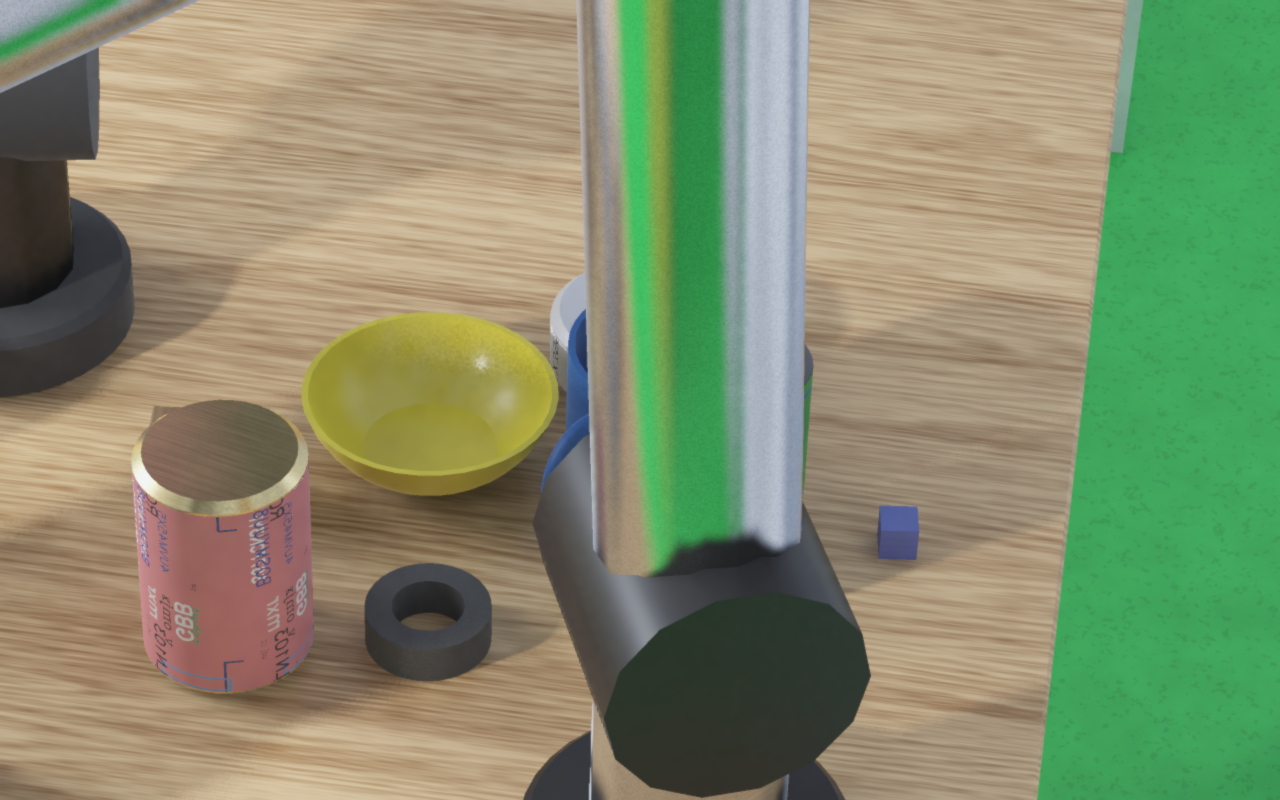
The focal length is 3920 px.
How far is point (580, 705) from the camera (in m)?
1.689
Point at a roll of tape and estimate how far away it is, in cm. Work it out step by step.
Location: (433, 646)
Opposite edges: (365, 622), (491, 622)
Size in the image = 491 − 365 = 126 px
Real size ≈ 5.5 cm
Distance = focal length × real size / size in the image = 3920 × 5.5 / 126 = 171.1 cm
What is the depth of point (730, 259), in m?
1.355
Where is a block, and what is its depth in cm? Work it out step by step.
Location: (898, 532)
Opposite edges: (897, 559), (898, 506)
Size in the image = √((898 − 897)² + (559 − 506)²) = 53 px
Real size ≈ 2.4 cm
Distance = focal length × real size / size in the image = 3920 × 2.4 / 53 = 177.5 cm
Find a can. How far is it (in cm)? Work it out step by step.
Location: (224, 545)
Opposite edges: (217, 400), (228, 693)
Size in the image = √((228 − 217)² + (693 − 400)²) = 293 px
Real size ≈ 12.6 cm
Distance = focal length × real size / size in the image = 3920 × 12.6 / 293 = 168.6 cm
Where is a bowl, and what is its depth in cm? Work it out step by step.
Location: (429, 401)
Opposite edges: (302, 404), (556, 404)
Size in the image = 556 − 302 = 254 px
Real size ≈ 11.6 cm
Distance = focal length × real size / size in the image = 3920 × 11.6 / 254 = 179.0 cm
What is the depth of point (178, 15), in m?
2.086
